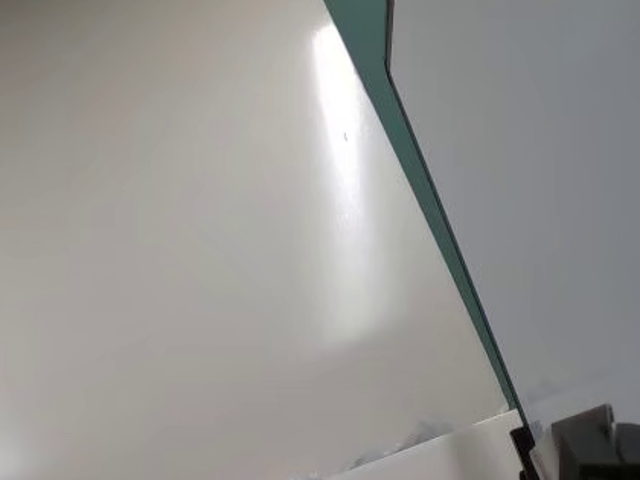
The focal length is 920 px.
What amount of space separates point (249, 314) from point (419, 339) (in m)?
0.245

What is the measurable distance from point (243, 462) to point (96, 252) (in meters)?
0.413

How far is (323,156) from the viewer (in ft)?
4.621

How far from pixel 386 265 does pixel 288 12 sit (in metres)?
0.512

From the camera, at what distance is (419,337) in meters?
1.225

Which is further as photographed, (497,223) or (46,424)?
(46,424)

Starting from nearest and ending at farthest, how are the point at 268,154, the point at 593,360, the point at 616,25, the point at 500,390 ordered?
the point at 616,25, the point at 593,360, the point at 500,390, the point at 268,154

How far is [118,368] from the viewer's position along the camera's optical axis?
1.295 metres

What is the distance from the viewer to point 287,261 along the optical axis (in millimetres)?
1329

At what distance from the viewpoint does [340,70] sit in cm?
148.6

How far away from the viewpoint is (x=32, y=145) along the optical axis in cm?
152.5

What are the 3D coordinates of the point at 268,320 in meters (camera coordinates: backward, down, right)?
(-1.286, 0.113, -0.071)

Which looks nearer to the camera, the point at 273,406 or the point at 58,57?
the point at 273,406

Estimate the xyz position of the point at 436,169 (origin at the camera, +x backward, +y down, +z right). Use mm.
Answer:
(-871, -66, 110)

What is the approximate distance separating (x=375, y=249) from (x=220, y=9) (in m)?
0.547

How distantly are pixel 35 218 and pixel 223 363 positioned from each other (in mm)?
405

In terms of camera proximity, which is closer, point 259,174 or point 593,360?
point 593,360

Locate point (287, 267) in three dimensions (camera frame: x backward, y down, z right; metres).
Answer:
(-1.323, 0.039, -0.047)

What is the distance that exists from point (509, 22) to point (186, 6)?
1.143 meters

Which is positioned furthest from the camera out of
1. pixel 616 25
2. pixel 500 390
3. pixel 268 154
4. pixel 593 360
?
pixel 268 154

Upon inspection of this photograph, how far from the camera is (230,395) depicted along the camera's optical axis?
1240 mm

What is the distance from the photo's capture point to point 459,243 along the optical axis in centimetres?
87.4

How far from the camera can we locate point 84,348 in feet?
4.339
